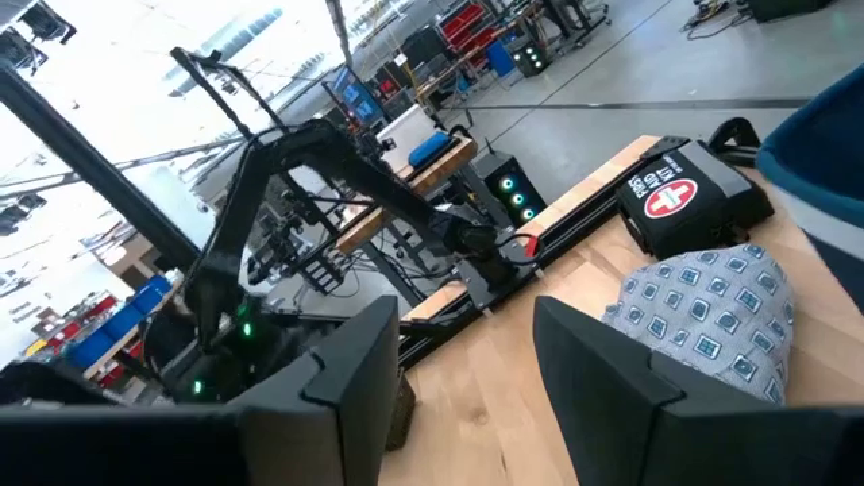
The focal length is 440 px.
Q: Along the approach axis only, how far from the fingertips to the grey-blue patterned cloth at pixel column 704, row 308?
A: Estimated 0.244 m.
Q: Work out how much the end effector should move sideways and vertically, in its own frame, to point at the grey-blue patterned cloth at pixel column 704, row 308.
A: It's 0.230 m right and 0.136 m down in the gripper's frame.
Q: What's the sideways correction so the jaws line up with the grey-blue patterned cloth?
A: Probably 0.230 m right.
